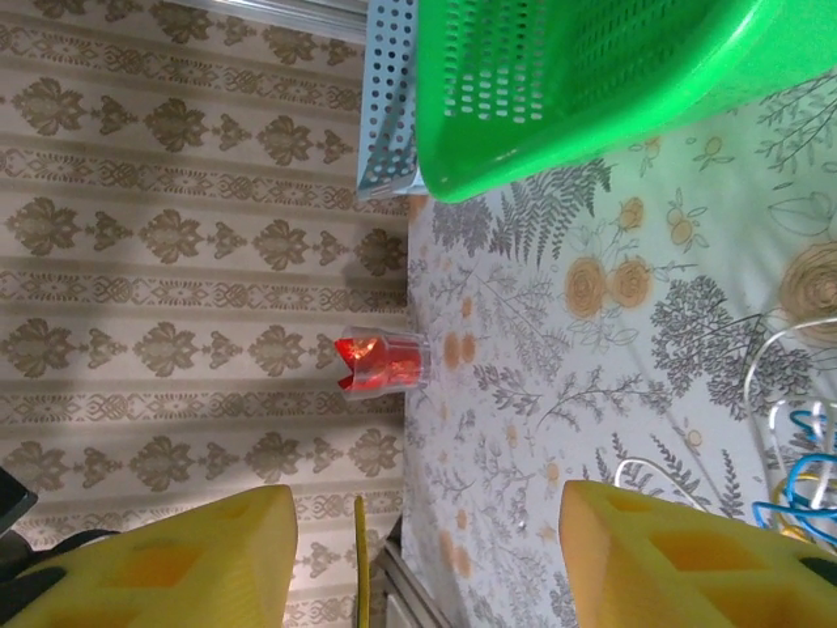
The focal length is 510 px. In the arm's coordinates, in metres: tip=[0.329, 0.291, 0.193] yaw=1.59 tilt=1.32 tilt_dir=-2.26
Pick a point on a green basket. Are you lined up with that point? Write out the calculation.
Green basket: pixel (530, 85)
Where the gripper would land, going straight down: right of the image
Gap right in the image ≈ -0.164 m
Gap up in the image ≈ 0.248 m
Image right, in the arm's axes = (cos(yaw), sin(yaw)) = (cos(1.59), sin(1.59)) = (-0.019, 1.000)
Image up, in the arm's axes = (-sin(yaw), cos(yaw)) = (-1.000, -0.019)
Move = gap right · image right + gap up · image up = -0.164 · (-0.019, 1.000) + 0.248 · (-1.000, -0.019) = (-0.245, -0.169) m
New position = tip + move = (0.329, 0.291) + (-0.245, -0.169) = (0.084, 0.122) m
Distance to move = √((-0.245)² + (-0.169)²) = 0.298 m
Lined up (within 0.02 m)? 0.298 ≥ 0.02, so no
